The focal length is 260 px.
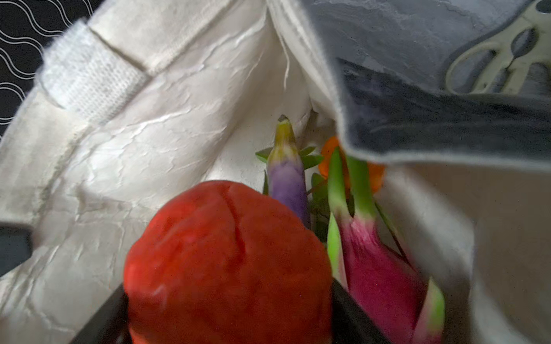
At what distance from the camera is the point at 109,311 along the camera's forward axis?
0.066 meters

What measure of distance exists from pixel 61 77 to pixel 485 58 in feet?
1.207

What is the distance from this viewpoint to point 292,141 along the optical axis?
0.729ft

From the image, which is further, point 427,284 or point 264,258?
point 427,284

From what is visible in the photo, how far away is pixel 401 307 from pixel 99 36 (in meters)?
0.225

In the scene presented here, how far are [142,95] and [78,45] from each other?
0.030 meters

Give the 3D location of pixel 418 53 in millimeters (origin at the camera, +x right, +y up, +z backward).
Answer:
(157, 129, -319)

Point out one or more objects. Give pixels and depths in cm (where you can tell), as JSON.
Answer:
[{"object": "red tomato", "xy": [223, 262], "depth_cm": 7.1}, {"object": "purple eggplant", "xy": [288, 185]}, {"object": "pink dragon fruit", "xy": [381, 282], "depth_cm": 20.3}]

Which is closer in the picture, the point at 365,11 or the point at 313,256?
the point at 313,256

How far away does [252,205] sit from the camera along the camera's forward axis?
0.086 m

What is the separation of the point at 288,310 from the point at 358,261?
14.7 cm

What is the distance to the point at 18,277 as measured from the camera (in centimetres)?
12.3

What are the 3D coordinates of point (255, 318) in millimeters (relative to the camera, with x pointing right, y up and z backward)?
(-6, -34, -69)

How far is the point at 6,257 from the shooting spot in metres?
0.107

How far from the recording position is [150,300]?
6.8cm

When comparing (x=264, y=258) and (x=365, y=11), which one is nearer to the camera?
(x=264, y=258)

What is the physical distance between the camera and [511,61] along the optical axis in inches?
11.45

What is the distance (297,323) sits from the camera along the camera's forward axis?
74 millimetres
